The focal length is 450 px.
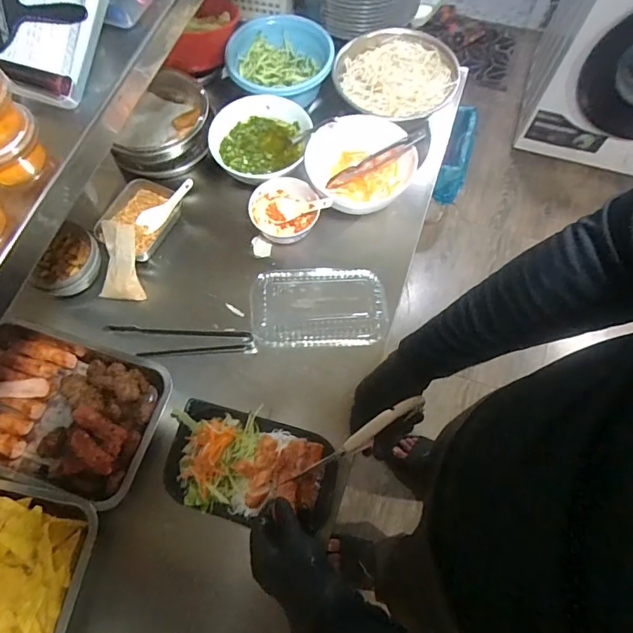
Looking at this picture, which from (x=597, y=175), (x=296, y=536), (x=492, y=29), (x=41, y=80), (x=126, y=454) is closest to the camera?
(x=41, y=80)

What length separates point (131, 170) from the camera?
78.9 centimetres

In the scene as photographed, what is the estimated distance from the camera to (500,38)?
2.212 meters

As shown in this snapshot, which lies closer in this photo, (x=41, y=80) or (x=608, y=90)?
(x=41, y=80)

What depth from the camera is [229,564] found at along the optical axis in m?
1.042

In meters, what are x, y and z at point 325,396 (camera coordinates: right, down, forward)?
(0.011, 0.123, 0.680)

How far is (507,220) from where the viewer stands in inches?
71.42

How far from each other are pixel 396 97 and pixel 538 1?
192.8 centimetres

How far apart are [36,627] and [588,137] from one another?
2.145m

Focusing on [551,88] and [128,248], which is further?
[551,88]

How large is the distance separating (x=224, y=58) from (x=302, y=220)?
0.365 meters

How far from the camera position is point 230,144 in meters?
0.798

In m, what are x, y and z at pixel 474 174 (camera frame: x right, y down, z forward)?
(0.642, -0.580, 1.917)

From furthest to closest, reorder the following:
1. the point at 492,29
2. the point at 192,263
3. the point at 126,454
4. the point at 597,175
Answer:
the point at 492,29 → the point at 597,175 → the point at 192,263 → the point at 126,454

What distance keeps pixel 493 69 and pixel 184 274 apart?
199.4cm

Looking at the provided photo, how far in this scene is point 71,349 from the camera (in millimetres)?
672

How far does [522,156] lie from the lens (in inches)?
75.12

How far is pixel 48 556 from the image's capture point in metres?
0.537

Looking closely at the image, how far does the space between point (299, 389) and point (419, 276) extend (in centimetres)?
115.7

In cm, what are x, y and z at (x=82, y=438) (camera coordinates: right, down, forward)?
(-30.8, 16.0, 56.9)

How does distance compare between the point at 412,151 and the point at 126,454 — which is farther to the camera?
the point at 412,151

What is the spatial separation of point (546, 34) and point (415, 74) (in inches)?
66.84

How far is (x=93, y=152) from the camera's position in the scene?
0.720 m
